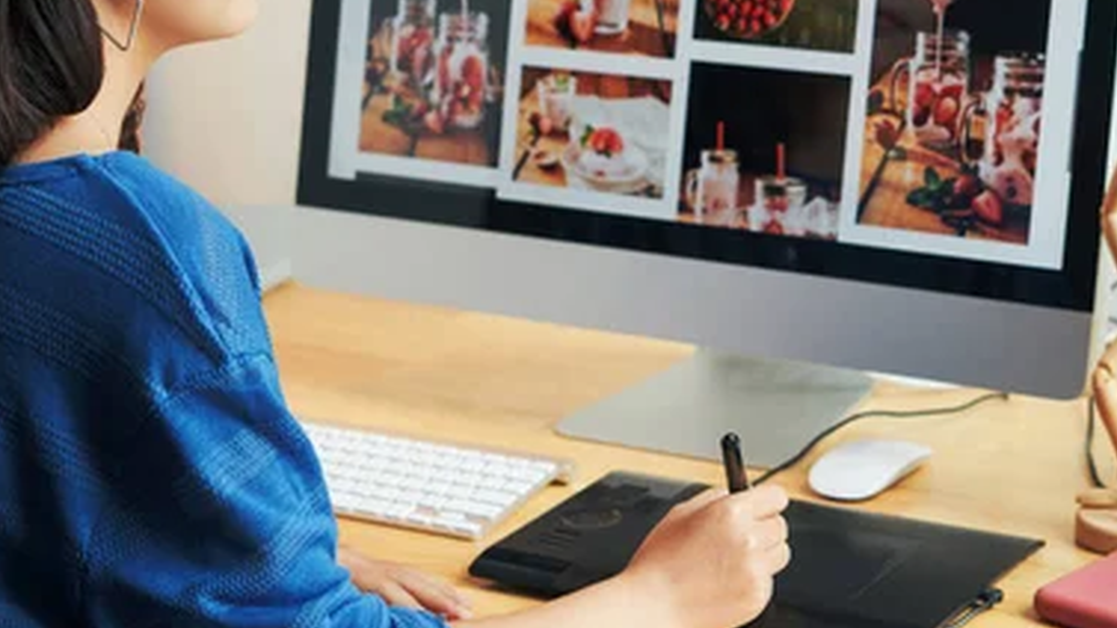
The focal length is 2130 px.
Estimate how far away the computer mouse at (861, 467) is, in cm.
139.9
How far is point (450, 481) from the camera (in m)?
1.381
